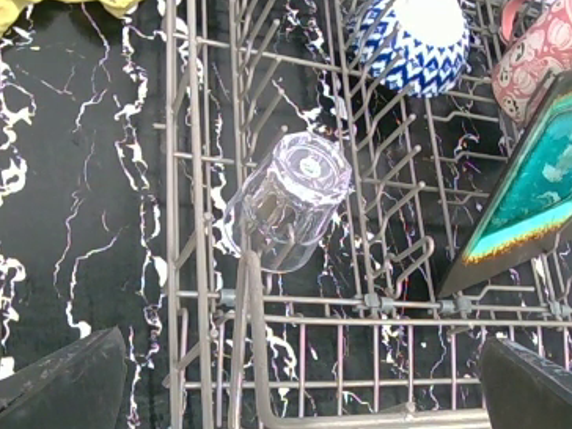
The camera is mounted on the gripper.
Pretend the robot grabs the dish rack at (340, 366) and brings it to the blue patterned bowl at (428, 52). Does the gripper carry it left or right in the frame?
Answer:
right
In this photo, which way must the blue patterned bowl at (428, 52) travel vertically to reach the dish rack at (340, 366): up or down?
Answer:
down
